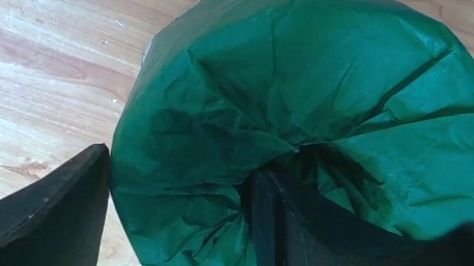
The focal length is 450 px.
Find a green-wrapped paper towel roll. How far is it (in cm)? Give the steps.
Location: (301, 75)
Endpoints: (121, 217), (466, 49)
Apparent size = √((466 − 121)² + (217 − 49)²) = 384 px
Real size ≈ 9.9 cm
Distance = focal length × real size ÷ apparent size = 450 × 9.9 ÷ 384 = 11.6 cm
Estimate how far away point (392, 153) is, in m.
0.114
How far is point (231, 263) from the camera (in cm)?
12.7
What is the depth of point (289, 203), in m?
0.095
